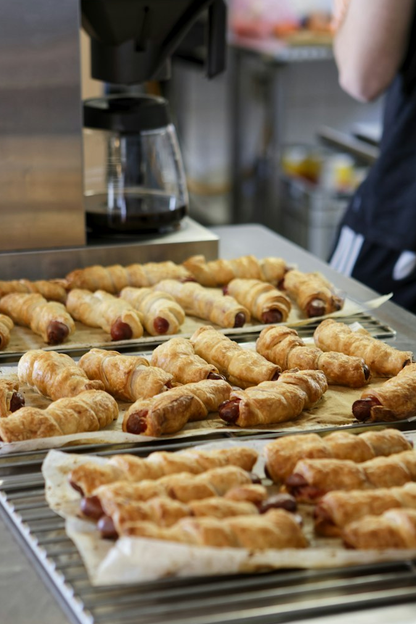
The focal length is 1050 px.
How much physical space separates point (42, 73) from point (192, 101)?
453cm

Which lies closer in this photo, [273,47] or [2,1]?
[2,1]

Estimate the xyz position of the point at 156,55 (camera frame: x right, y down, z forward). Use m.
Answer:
(-0.10, -0.50, 2.08)

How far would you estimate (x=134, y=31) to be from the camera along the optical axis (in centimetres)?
200

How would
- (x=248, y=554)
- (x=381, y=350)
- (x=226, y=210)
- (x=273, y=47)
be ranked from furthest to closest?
(x=226, y=210), (x=273, y=47), (x=381, y=350), (x=248, y=554)

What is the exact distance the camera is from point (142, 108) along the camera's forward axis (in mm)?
2050

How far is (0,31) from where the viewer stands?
1866 mm

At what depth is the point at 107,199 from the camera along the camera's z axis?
209 cm

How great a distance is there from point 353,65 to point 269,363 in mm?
964

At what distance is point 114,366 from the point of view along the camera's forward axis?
147 centimetres

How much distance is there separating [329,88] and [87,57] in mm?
2466

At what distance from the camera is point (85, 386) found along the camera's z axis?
141 cm

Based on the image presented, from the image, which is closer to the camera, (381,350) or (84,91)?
(381,350)

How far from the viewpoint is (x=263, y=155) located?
214 inches

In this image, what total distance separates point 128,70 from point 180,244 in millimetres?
347

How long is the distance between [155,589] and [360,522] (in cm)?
21

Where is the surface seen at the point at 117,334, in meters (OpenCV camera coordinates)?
(-0.14, 0.04, 1.67)

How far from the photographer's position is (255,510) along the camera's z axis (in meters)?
1.06

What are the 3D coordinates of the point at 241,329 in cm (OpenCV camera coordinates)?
(6, 3, 173)

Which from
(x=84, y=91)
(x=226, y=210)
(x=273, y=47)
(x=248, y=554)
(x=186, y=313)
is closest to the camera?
(x=248, y=554)

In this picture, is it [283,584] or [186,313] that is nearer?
[283,584]

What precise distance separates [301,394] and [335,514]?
0.34 metres

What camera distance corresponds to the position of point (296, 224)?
5117 mm
